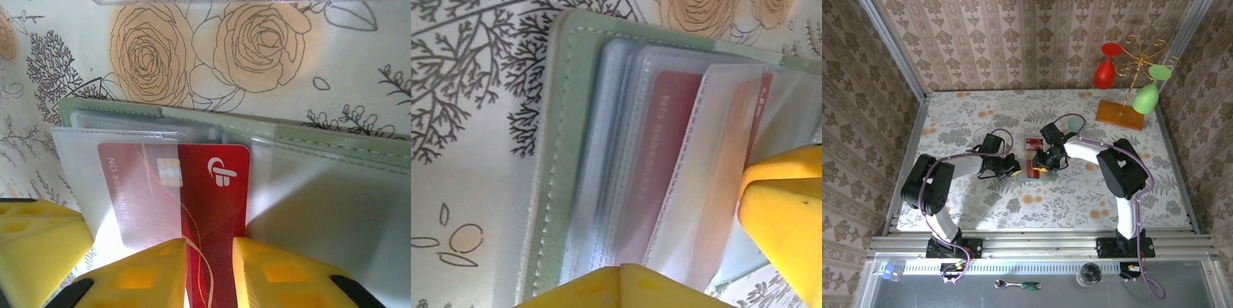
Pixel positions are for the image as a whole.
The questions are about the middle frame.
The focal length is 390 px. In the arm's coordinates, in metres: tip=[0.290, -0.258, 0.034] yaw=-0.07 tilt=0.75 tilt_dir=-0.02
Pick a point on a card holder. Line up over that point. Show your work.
Card holder: pixel (567, 153)
Where the gripper would land: (593, 263)
Gap right in the image ≈ -0.003 m
Gap up in the image ≈ 0.032 m
Image right, in the arm's axes = (cos(yaw), sin(yaw)) = (cos(-0.07), sin(-0.07)) = (0.998, -0.070)
Image up, in the arm's axes = (-sin(yaw), cos(yaw)) = (0.070, 0.998)
Move = gap right * image right + gap up * image up = -0.003 * (0.998, -0.070) + 0.032 * (0.070, 0.998) = (-0.001, 0.032) m
New position = tip + move = (0.290, -0.258) + (-0.001, 0.032) = (0.289, -0.226) m
Length of the move = sqrt((-0.001)^2 + 0.032^2) = 0.032 m
Lined up to begin with (within 0.02 m)? 0.032 >= 0.02, so no
